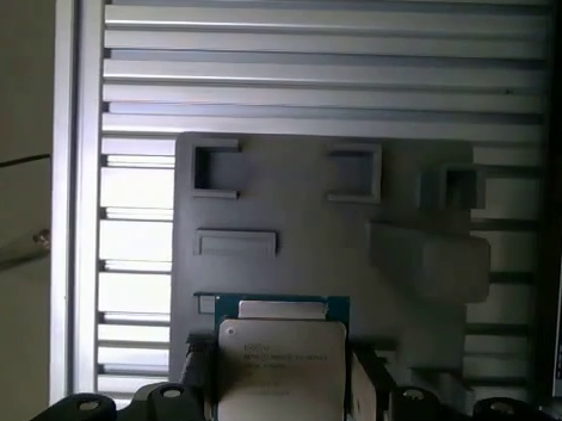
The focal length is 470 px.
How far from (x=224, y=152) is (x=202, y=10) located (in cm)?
10.9

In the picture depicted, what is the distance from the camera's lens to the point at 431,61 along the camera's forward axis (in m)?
0.36

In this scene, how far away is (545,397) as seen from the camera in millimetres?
349

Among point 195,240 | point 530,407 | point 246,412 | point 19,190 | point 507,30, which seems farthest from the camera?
point 19,190

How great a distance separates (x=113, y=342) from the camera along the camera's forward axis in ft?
1.14

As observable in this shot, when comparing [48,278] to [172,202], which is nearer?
[172,202]

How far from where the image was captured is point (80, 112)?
34.7 cm

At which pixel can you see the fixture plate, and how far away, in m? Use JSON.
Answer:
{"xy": [316, 221], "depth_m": 0.348}

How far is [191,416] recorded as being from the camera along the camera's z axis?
0.10 meters

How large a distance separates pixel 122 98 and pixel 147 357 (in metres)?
0.20

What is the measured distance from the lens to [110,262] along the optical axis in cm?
34.8

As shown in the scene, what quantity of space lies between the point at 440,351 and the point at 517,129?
0.570ft

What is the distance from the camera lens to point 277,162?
34.6 centimetres

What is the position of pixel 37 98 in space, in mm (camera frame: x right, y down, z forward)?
(-610, -281, 1135)

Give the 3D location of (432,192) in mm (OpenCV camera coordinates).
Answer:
(102, -12, 327)

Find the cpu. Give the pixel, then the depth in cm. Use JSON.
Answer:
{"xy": [281, 383], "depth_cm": 15.6}

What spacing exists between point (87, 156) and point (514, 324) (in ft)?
1.13

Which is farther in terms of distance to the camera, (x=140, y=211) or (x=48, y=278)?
(x=48, y=278)

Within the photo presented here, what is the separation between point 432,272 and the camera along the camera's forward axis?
21.4 cm
